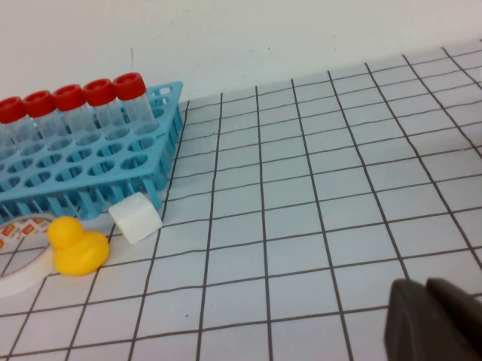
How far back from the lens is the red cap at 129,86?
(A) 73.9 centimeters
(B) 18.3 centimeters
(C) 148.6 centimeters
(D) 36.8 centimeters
D

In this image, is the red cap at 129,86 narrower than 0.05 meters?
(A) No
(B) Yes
B

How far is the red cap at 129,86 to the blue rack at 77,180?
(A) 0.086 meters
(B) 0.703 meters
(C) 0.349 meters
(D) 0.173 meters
A

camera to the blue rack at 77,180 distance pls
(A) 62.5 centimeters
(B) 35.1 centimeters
B

